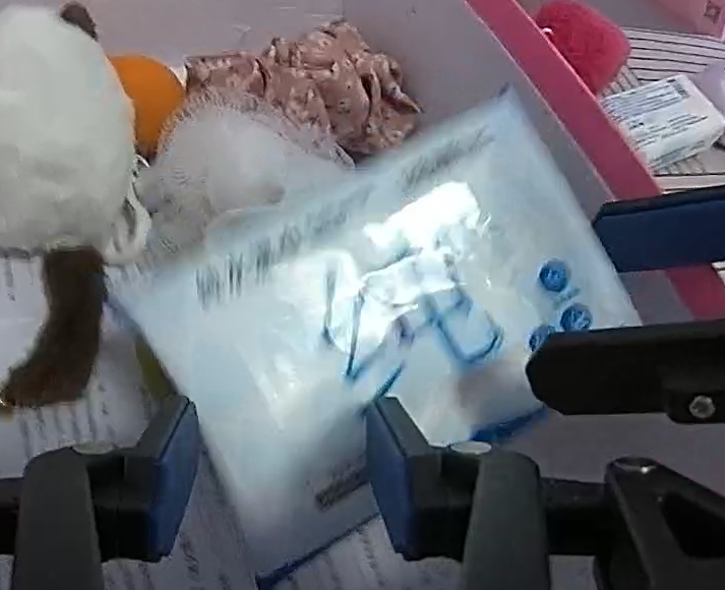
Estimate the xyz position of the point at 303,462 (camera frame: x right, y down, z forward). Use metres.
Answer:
(-0.013, 0.038, 0.171)

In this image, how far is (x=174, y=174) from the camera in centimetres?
23.5

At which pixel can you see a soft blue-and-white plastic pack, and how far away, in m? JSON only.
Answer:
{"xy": [373, 303], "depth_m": 0.181}

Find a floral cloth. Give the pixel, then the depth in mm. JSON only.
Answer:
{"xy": [323, 87], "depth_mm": 269}

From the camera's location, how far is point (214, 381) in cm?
17.1

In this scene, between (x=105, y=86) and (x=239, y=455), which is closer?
(x=239, y=455)

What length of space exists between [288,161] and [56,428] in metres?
0.112

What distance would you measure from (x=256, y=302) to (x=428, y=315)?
0.041 meters

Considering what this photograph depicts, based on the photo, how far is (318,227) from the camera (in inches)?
7.20

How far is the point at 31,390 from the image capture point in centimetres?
22.1

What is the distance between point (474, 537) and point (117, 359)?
181mm

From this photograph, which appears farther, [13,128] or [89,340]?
[89,340]

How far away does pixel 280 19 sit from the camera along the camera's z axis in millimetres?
327

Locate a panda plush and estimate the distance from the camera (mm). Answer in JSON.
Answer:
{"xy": [28, 140], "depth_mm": 215}

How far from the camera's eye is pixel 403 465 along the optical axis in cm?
12.3

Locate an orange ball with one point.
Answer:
(149, 94)

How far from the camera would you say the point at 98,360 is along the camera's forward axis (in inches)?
9.40

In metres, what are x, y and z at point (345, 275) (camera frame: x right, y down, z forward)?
(-0.004, -0.005, 0.181)

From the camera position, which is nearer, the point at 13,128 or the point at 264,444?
the point at 264,444

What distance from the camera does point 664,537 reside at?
80mm

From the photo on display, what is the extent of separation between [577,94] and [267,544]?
15.3cm
